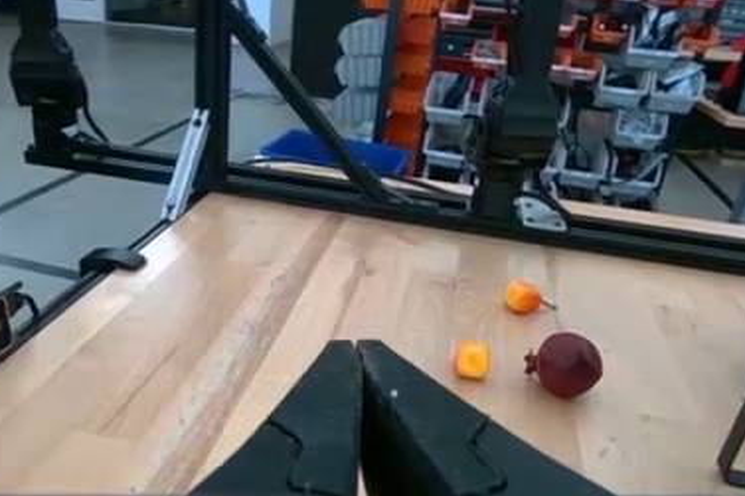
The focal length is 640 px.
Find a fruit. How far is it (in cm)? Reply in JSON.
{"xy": [566, 364], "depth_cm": 47.5}
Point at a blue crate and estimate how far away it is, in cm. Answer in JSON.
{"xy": [394, 155], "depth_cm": 259.4}
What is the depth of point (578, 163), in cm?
234.7
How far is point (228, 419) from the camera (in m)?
0.44
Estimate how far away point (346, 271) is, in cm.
66.2
